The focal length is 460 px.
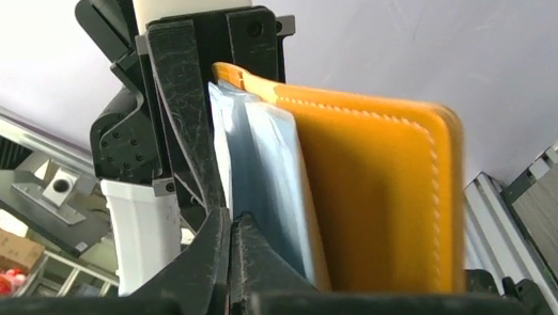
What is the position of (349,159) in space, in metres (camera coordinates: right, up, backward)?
(0.016, -0.001, -0.107)

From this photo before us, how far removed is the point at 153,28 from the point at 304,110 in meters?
0.12

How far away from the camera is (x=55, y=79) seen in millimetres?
679

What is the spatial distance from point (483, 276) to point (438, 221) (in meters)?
0.42

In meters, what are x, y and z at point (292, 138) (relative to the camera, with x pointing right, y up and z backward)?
(0.003, 0.005, -0.114)

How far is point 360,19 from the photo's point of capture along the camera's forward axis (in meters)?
0.62

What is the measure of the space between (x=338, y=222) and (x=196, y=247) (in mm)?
34

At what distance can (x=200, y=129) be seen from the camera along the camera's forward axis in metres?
0.20

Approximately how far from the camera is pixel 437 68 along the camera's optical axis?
2.133 ft

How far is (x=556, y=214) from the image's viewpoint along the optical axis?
56.5cm

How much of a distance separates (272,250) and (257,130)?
0.132 feet

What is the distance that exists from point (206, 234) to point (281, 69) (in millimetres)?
136

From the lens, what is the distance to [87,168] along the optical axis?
73.5 cm

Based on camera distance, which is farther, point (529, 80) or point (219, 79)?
point (529, 80)

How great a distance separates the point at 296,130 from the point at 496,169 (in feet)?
2.28

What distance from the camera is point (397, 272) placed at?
101 millimetres

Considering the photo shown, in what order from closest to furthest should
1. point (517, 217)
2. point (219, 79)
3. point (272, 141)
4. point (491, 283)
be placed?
point (272, 141) < point (219, 79) < point (491, 283) < point (517, 217)

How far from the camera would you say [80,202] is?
778 mm

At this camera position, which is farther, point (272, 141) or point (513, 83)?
point (513, 83)

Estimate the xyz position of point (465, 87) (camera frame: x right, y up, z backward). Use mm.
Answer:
(255, 97, -662)

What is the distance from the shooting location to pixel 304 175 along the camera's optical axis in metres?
0.11

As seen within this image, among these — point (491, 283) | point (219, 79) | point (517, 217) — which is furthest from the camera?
point (517, 217)
